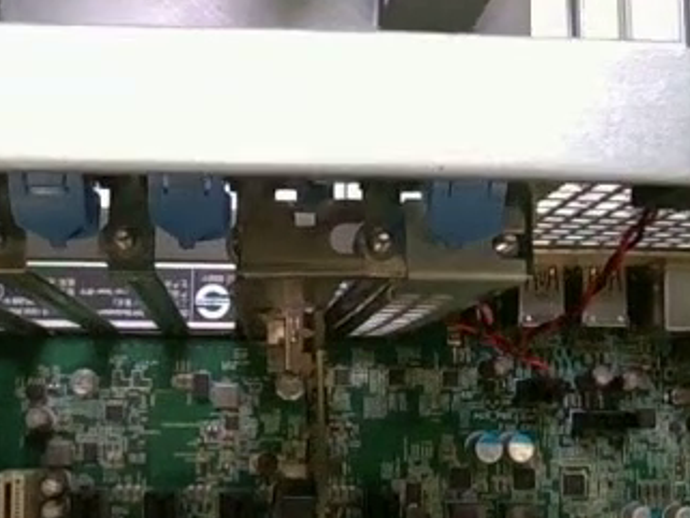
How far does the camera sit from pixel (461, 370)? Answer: roughly 24.8 centimeters
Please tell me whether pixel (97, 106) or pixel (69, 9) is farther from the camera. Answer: pixel (69, 9)
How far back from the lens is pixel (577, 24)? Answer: roughly 29.9 centimeters
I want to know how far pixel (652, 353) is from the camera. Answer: roughly 25.5 centimeters
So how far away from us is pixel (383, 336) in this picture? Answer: roughly 24.2 centimeters
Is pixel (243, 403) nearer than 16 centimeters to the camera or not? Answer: nope
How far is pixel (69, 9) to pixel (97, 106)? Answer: roughly 19.8 centimeters
